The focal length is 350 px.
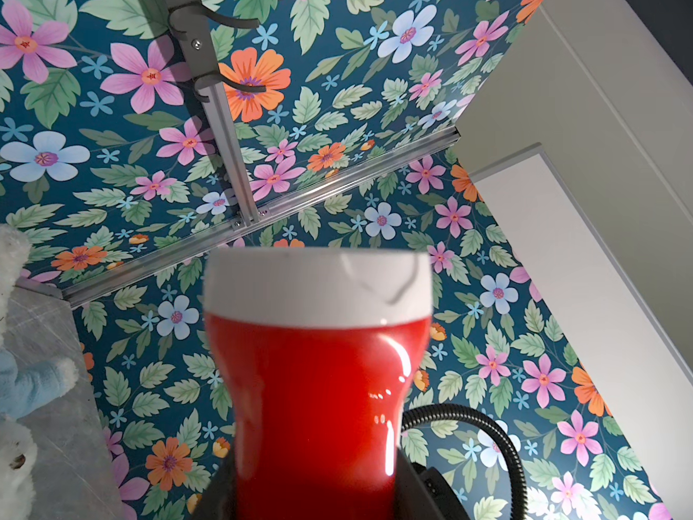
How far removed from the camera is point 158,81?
0.382 meters

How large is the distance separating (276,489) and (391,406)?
1.06 inches

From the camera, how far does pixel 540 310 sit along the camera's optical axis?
33.09 inches

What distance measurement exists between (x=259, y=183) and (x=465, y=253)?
496 millimetres

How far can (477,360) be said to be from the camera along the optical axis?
31.40 inches

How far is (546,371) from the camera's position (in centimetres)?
81.0

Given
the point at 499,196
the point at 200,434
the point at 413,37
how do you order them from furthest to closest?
1. the point at 499,196
2. the point at 200,434
3. the point at 413,37

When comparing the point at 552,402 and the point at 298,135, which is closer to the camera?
the point at 298,135

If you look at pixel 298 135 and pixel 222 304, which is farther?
pixel 298 135

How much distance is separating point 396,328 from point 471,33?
62.2 cm

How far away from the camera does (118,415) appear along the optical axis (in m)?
0.691

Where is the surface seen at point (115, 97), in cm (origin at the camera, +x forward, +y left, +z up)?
(37.3, 25.7, 16.8)

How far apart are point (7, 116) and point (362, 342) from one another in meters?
0.461

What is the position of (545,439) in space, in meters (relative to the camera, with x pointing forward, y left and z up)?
(0.777, -0.419, -0.357)

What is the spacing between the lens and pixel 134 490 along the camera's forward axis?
2.184ft

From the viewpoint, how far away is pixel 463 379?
78.5 cm

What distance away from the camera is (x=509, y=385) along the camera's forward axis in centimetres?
79.3

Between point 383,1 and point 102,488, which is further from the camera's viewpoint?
point 102,488

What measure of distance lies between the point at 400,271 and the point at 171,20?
327 millimetres

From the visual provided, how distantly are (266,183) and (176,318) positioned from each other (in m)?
0.341

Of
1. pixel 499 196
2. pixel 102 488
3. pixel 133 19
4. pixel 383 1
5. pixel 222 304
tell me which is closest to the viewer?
pixel 222 304

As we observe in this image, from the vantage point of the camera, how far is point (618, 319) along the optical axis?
0.944 meters

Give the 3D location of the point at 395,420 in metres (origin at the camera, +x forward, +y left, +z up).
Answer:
(0.075, -0.010, -0.032)
